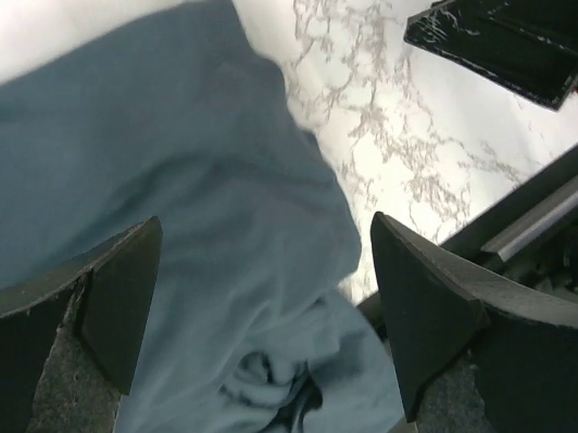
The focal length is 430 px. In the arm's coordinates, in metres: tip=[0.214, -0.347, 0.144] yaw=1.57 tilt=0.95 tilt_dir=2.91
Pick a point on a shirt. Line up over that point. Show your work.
Shirt: pixel (165, 183)
Going straight down, the gripper lands at: (219, 214)
Gap right in the image ~ -0.028 m
Gap up in the image ~ 0.016 m
Image right, in the arm's axes = (cos(yaw), sin(yaw)) = (cos(1.57), sin(1.57)) = (0.001, 1.000)
Image up, in the arm's axes = (-sin(yaw), cos(yaw)) = (-1.000, 0.001)
Move = gap right * image right + gap up * image up = -0.028 * (0.001, 1.000) + 0.016 * (-1.000, 0.001) = (-0.016, -0.028) m
Target = tip + move = (0.214, -0.347) + (-0.016, -0.028) = (0.198, -0.375) m
Distance to move = sqrt((-0.016)**2 + (-0.028)**2) = 0.032 m
Already lined up (within 0.02 m)? 0.032 >= 0.02, so no
